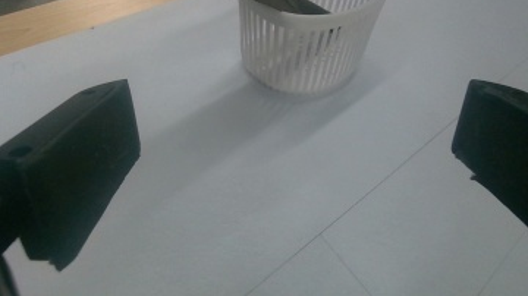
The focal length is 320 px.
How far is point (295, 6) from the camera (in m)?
0.26
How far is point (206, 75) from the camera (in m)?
0.30
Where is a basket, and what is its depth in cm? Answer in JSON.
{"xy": [310, 25], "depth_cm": 22.1}
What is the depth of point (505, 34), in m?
0.38
